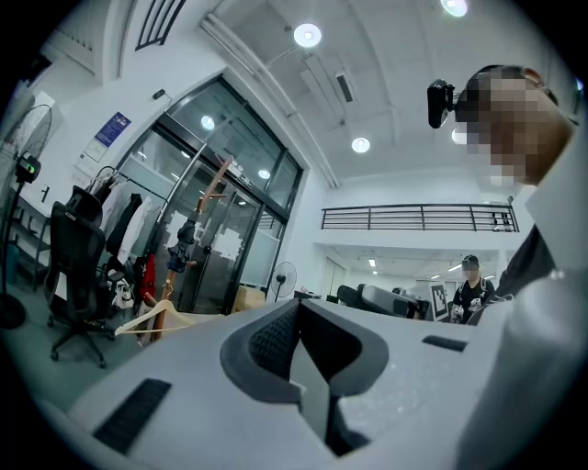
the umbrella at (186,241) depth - 50 centimeters
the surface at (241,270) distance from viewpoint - 255 centimeters
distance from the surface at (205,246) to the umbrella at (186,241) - 186 centimeters
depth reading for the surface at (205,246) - 205 centimeters
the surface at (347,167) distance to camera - 455 centimeters
